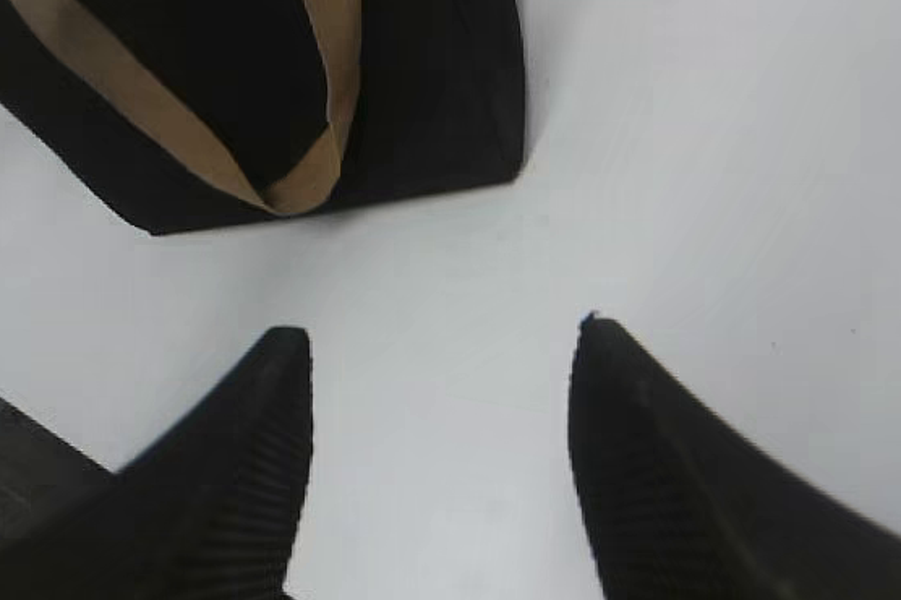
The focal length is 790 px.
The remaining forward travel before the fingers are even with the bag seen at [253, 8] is 27.2cm.
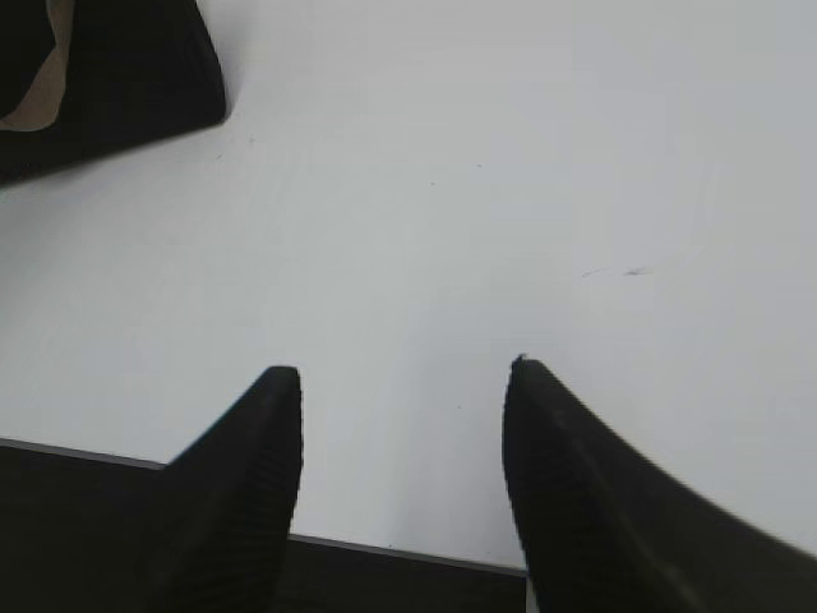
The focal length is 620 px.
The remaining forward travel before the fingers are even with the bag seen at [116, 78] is 33.5cm.
